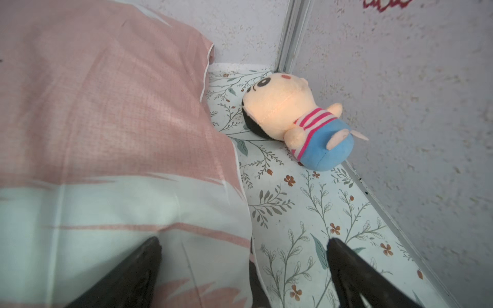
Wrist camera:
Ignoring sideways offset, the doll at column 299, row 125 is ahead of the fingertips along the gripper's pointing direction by 6.5 inches.
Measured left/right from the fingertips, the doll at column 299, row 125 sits 2.9 inches right.
